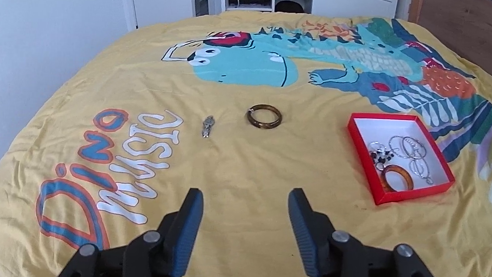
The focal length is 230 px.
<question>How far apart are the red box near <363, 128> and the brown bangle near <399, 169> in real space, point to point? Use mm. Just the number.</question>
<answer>132</answer>
